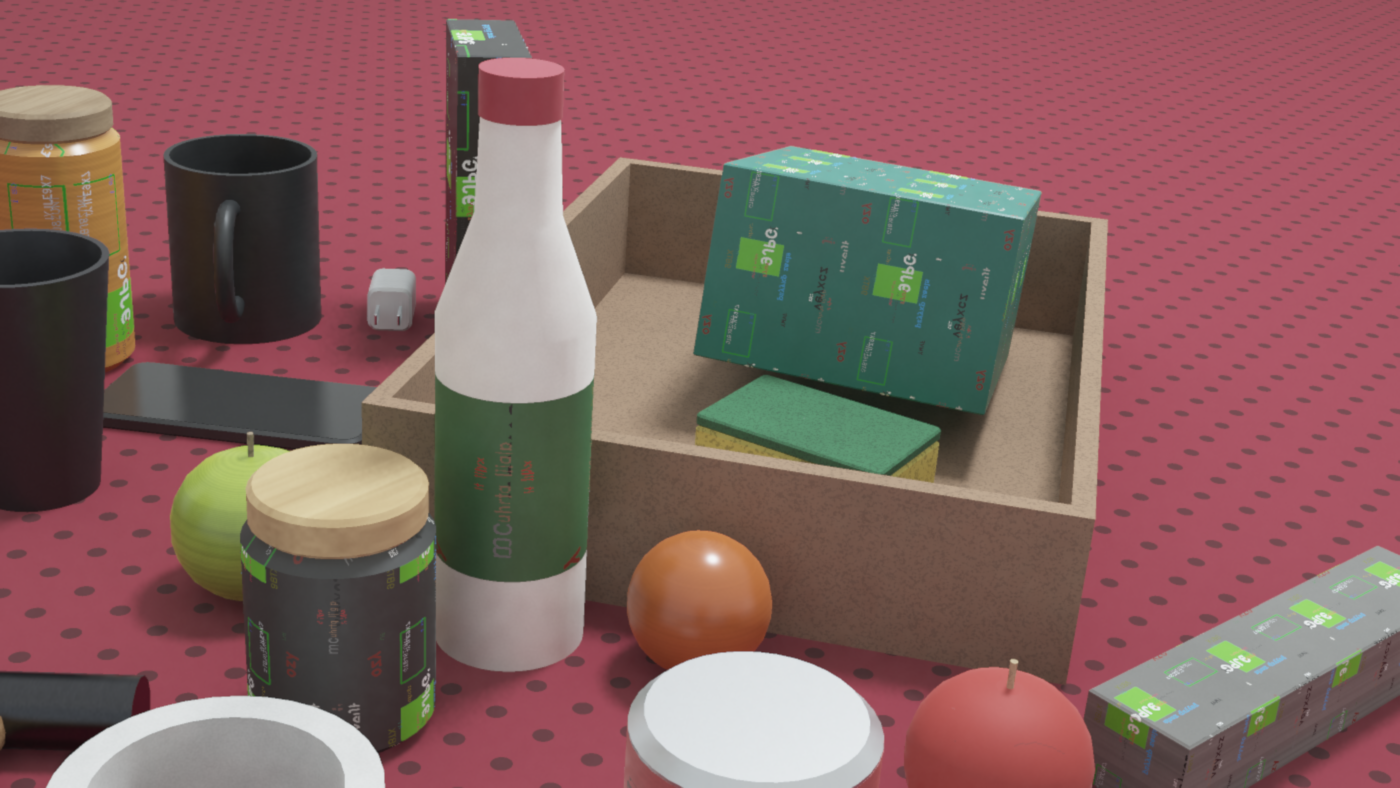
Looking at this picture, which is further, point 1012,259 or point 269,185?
point 269,185

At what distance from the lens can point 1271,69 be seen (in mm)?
1802

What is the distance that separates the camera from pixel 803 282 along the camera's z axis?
0.843 metres

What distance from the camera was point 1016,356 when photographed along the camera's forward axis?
0.999 meters

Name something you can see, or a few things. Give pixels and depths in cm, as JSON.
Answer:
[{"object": "box", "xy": [866, 275], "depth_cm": 83.5}, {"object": "phone", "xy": [234, 406], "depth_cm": 85.5}]

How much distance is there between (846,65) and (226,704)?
1.249 m

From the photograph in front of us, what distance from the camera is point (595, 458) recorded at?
0.694m

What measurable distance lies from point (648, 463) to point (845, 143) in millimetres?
781

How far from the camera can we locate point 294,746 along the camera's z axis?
54.8cm

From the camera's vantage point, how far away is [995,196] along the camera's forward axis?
0.897 meters

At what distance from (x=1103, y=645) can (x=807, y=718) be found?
1.022ft

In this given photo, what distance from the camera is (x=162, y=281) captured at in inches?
40.53

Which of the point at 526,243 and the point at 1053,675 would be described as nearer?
the point at 526,243

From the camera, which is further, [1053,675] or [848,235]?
[848,235]

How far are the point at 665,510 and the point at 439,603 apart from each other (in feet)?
0.321

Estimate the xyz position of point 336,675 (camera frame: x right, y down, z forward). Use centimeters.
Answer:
(-12.5, 9.7, 58.8)

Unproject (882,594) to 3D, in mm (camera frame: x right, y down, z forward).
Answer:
(73, 81, 688)

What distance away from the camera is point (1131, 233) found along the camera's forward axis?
1.243 metres
